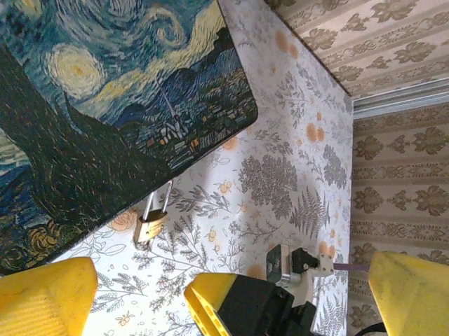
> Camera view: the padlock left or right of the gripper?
Left!
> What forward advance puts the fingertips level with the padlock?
That'd be 13.5 cm.
